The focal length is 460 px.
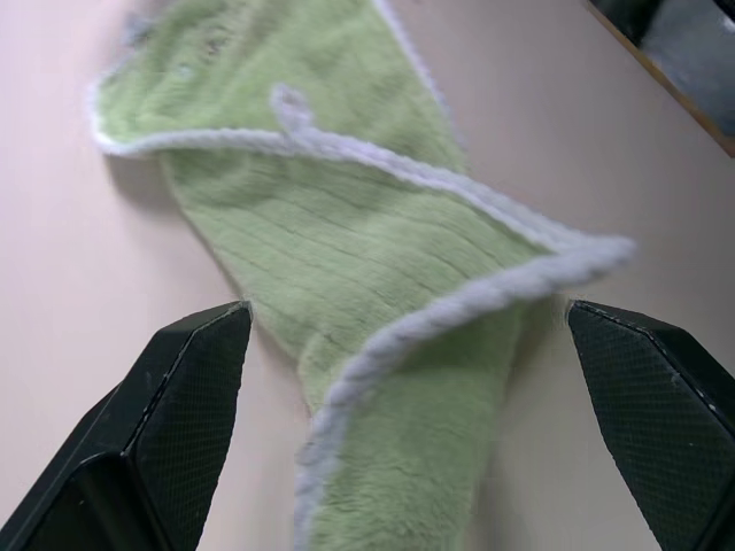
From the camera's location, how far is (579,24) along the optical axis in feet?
0.663

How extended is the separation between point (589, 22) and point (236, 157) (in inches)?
7.04

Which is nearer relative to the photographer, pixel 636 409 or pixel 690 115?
pixel 636 409

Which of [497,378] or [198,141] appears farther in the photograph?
[198,141]

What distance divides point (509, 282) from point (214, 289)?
6.93 inches

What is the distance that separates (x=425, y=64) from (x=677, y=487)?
21.0cm

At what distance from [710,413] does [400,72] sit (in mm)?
210

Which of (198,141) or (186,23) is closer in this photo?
(198,141)

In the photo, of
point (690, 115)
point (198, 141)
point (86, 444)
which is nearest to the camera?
point (86, 444)

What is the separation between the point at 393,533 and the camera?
109 mm

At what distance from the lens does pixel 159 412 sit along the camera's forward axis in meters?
0.061

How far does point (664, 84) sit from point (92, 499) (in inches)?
8.88

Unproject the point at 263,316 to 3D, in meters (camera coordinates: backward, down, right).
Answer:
(-0.205, 0.018, -0.047)

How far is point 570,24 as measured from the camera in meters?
0.204

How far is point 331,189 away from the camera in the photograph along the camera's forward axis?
21.7 cm

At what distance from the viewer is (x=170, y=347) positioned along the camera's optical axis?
7.0cm

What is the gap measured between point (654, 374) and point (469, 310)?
41 mm

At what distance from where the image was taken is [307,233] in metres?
0.215

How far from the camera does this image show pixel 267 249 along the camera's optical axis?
0.224 meters

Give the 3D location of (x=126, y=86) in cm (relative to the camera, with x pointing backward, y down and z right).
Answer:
(-33.1, -14.0, -17.7)

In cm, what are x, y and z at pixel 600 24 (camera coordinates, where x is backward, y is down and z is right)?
(-19.9, -11.2, 10.3)

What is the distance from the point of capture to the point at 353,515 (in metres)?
0.110

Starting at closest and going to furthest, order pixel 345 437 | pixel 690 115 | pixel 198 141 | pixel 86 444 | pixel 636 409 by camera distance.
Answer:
pixel 86 444 < pixel 636 409 < pixel 345 437 < pixel 690 115 < pixel 198 141
